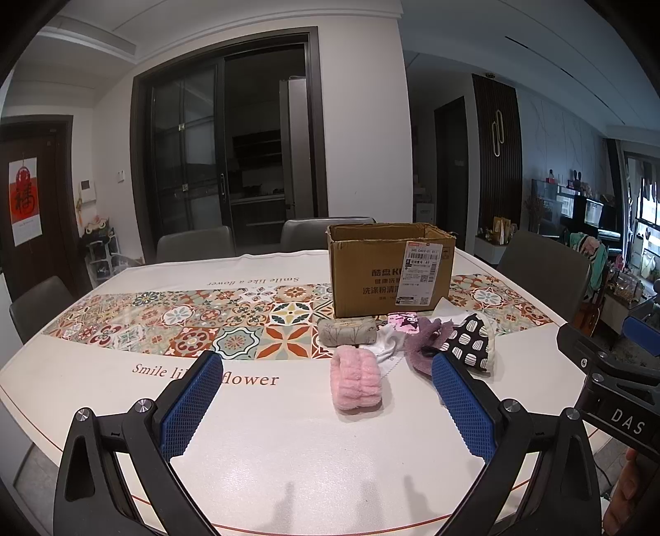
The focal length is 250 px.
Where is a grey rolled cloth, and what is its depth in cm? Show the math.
Position in the image: (347, 332)
Opposite edges: (317, 333), (377, 332)
Apparent size = sqrt((377 - 317)**2 + (333 - 332)**2) = 60 px
Actual size ~ 9.4 cm
Depth = focal length * actual size / apparent size = 250 * 9.4 / 60 = 39.2 cm
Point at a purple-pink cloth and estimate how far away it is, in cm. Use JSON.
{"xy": [421, 344], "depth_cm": 34.4}
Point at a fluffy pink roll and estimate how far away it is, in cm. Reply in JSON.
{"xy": [356, 384], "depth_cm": 26.5}
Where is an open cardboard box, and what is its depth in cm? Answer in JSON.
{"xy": [390, 268], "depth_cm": 43.6}
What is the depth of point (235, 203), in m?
3.421
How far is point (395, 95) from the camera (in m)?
1.324
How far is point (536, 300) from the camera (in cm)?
45.6
